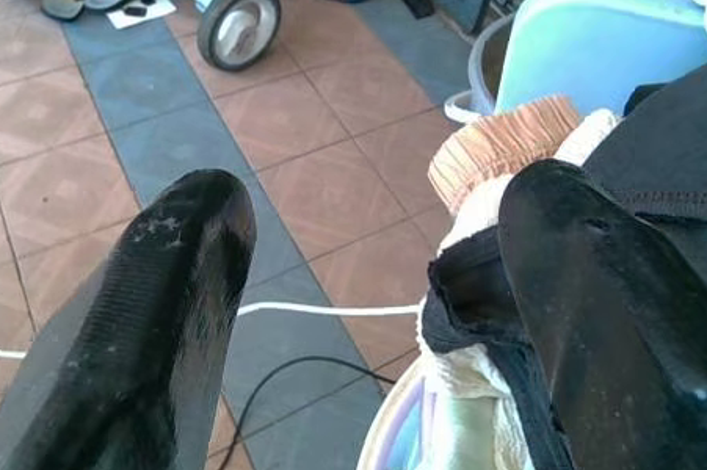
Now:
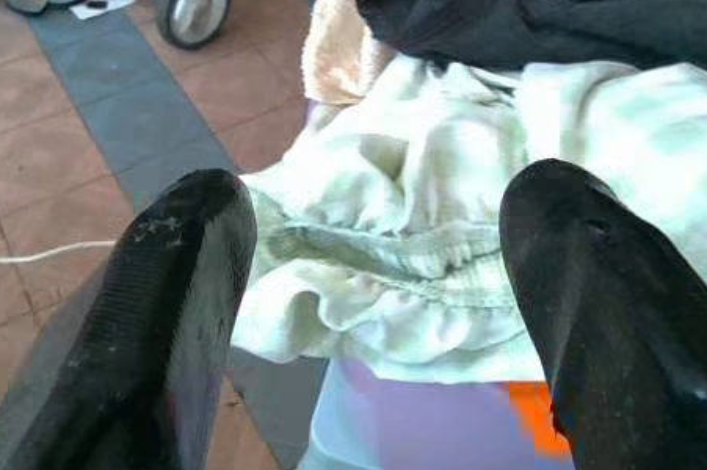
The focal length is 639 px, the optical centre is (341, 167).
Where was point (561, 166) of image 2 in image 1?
on the gripper
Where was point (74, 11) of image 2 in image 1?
[111, 18]
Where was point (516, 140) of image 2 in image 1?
out of view
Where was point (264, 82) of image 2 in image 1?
[311, 115]
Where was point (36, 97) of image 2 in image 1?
[65, 118]
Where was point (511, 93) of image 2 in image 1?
out of view
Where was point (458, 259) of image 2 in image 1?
out of view
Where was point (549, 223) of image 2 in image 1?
on the gripper
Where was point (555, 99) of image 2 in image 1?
out of view
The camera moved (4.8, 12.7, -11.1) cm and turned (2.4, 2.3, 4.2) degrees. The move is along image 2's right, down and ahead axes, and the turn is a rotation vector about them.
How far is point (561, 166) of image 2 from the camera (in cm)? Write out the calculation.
Match in image 1: it moves with the camera, so can't triangulate
Depth by eye: about 9.8 cm
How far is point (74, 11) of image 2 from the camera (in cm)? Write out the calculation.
Match in image 1: (111, 18)
Lens distortion: small
Without the rotation = (111, 18) rotated by (-2.4, -2.3, -4.2) degrees = (74, 62)
Disparity in y = 62 - 11 = 51 px
Pixels from centre = 62 - 167 = -105 px
Depth = (focal length * move down - pixels from centre * move ahead) / disparity = (639 * 12.7 - (-105) * (-11.1)) / 51 = (8115.3 - 1165.5) / 51 = 6949.8 / 51 = 136.3 cm
